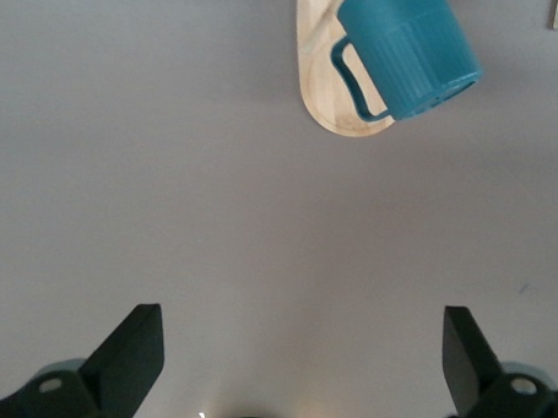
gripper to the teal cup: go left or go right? right
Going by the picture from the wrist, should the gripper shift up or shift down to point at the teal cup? up
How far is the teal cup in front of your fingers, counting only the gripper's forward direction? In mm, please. 187
